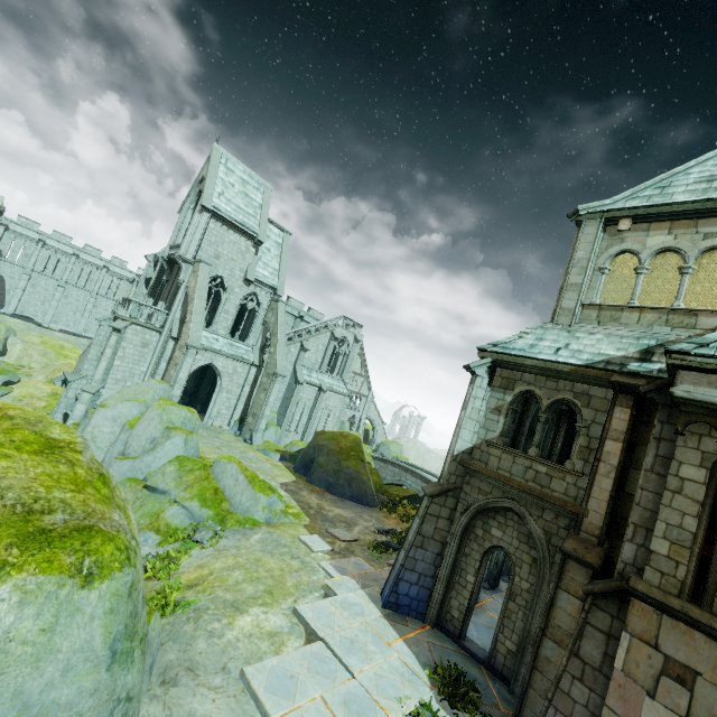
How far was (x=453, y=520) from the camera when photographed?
36.1 feet

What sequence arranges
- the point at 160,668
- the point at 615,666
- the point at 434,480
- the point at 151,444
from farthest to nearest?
the point at 434,480
the point at 151,444
the point at 160,668
the point at 615,666

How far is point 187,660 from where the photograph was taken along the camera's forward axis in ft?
22.7

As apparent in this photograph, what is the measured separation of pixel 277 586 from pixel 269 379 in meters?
19.0

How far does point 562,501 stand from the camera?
9102 mm

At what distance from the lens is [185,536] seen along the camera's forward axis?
40.1 feet

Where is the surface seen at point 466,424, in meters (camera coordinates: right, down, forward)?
(3.41, 2.07, 11.31)

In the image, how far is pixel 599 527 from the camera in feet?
27.8

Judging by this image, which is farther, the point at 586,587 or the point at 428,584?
the point at 428,584

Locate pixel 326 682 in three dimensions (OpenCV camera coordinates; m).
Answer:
(-0.66, 6.73, 7.44)

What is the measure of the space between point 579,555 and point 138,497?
16.3 metres

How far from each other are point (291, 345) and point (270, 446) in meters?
11.0

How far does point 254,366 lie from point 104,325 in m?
11.1

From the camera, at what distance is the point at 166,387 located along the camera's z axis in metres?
22.0

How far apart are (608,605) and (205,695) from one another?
7.65 meters

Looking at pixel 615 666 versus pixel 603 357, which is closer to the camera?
pixel 615 666

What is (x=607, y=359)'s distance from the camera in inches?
376

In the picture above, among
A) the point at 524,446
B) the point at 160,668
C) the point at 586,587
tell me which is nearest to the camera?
the point at 160,668

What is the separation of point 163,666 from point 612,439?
425 inches

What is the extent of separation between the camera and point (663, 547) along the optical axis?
6328 mm

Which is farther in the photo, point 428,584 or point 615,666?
point 428,584

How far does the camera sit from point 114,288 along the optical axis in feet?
177

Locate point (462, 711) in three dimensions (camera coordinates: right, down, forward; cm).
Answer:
(224, 763, 774)
